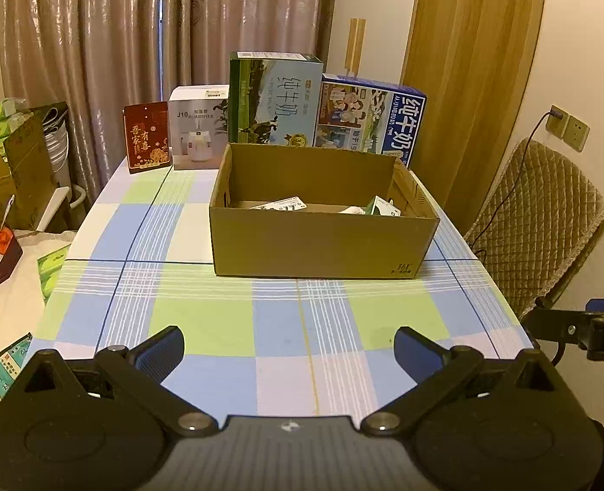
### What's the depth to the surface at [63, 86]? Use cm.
Somewhere near 114.9 cm.

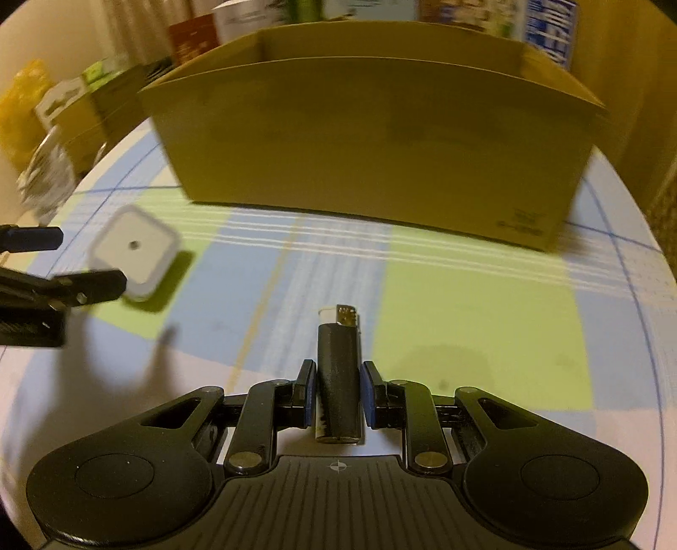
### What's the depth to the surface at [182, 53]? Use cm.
Somewhere near 42.3 cm.

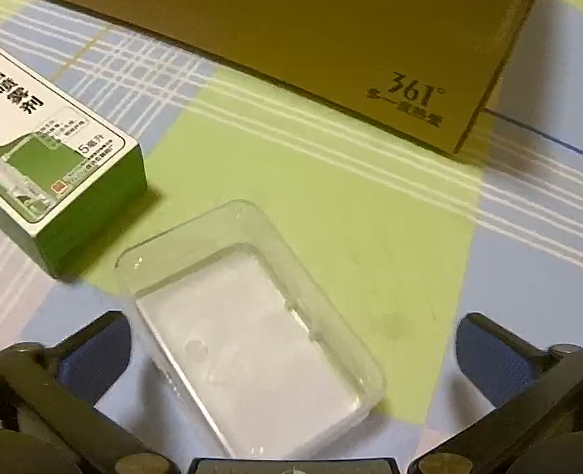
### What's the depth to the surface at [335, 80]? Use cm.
Somewhere near 23.5 cm.

